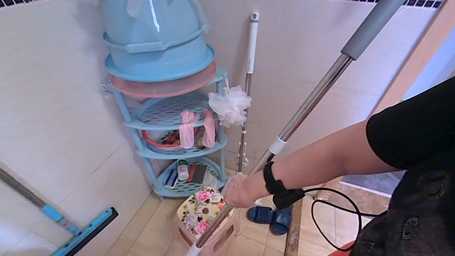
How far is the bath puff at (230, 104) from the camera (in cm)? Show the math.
Edges: (208, 104), (250, 104)
Physical span ≈ 17.9 cm
Span in pixels = 250 − 208 = 42 px
Focal length ≈ 190 px
Distance = focal length × physical span ÷ span in pixels = 190 × 17.9 ÷ 42 = 81.0 cm
